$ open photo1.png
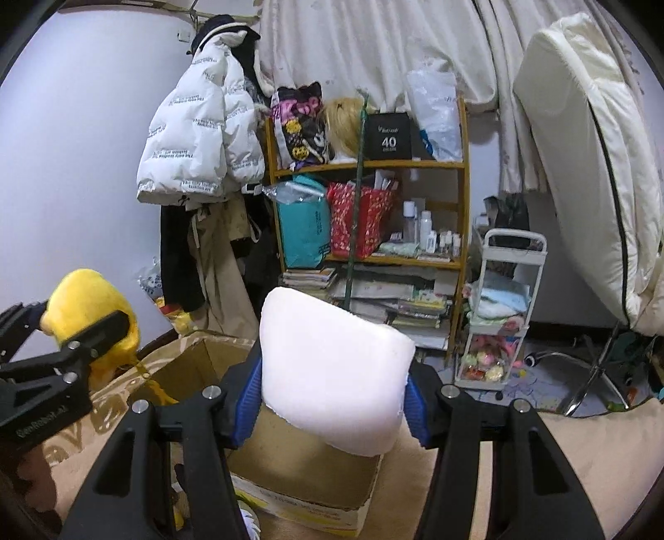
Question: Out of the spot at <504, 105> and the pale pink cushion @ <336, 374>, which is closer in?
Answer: Closer: the pale pink cushion @ <336, 374>

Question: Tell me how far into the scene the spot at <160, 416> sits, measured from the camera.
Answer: Its depth is about 6.1 centimetres.

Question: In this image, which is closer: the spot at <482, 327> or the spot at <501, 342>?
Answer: The spot at <482, 327> sits closer.

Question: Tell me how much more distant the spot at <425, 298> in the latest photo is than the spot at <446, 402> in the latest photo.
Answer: About 82.8 centimetres further away.

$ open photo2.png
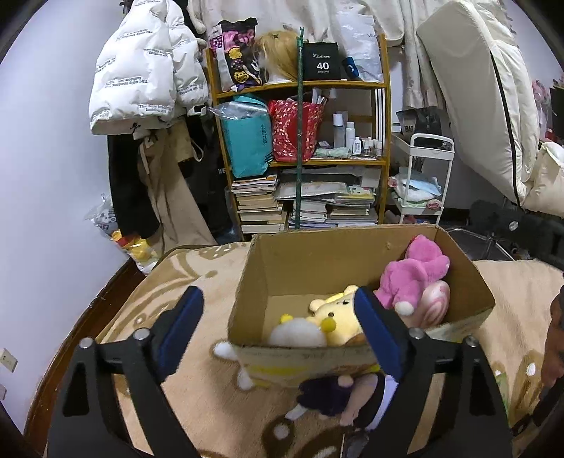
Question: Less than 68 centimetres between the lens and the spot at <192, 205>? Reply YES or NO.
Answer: NO

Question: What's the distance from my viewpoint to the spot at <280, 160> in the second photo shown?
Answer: Its depth is about 85.3 centimetres.

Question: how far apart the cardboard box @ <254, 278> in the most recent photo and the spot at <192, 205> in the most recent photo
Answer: roughly 77.9 centimetres

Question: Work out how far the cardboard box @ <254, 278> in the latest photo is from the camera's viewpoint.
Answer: The camera is 22.9 centimetres from the cardboard box @ <254, 278> in the latest photo.

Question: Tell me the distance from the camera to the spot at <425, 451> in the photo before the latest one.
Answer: It's roughly 23.6 centimetres from the lens.

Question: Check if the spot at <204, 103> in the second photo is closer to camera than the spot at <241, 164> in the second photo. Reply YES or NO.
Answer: YES

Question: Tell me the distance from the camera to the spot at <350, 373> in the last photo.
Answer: It's 15.3 centimetres away.

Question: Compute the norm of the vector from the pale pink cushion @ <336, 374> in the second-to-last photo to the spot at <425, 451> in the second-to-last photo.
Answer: That's roughly 25.0 centimetres.

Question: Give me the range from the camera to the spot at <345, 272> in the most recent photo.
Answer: The spot at <345, 272> in the most recent photo sits about 27.5 centimetres away.

